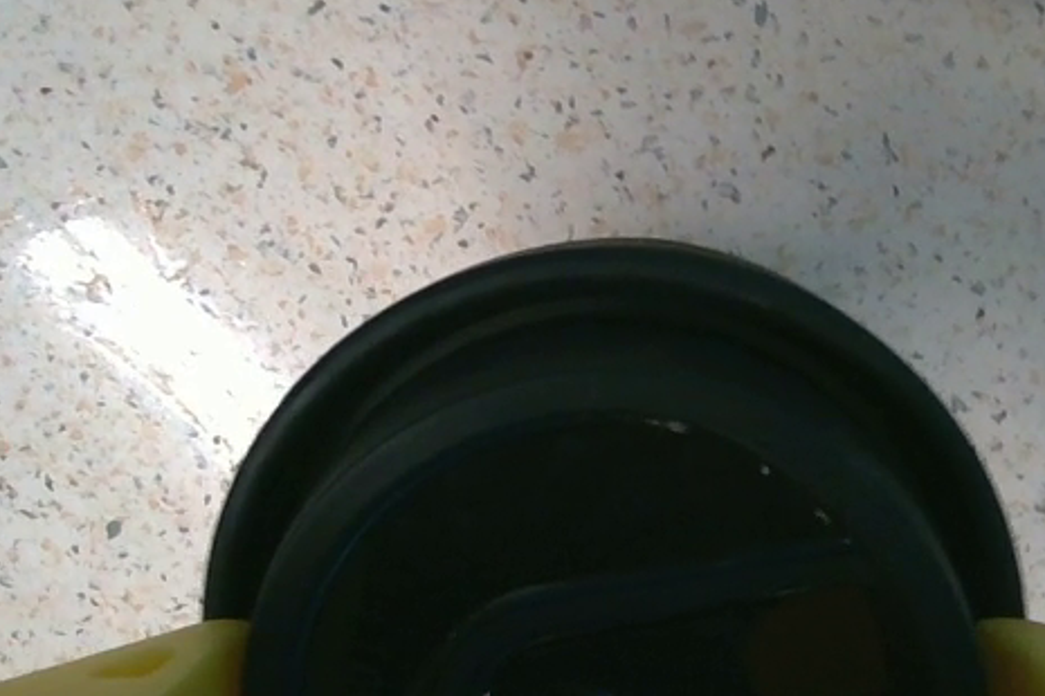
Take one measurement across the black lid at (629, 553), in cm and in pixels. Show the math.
Real size: about 9.0 cm
Endpoints: (214, 553), (1010, 553)
Size in pixels = 1010 - 214 = 796 px
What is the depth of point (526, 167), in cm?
19.5
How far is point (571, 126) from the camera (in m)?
0.19
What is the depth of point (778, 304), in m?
0.09
